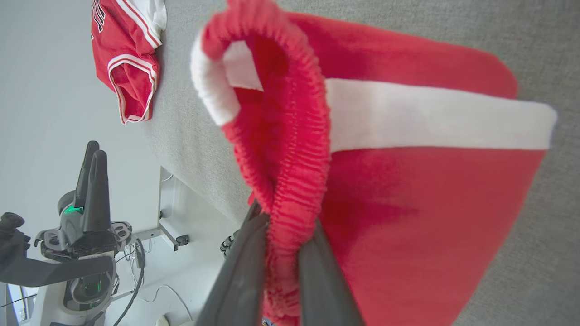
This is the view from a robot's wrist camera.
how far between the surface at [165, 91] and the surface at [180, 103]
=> 0.060 m
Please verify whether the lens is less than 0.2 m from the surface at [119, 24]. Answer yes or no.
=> no
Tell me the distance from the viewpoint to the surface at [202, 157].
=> 0.302 m
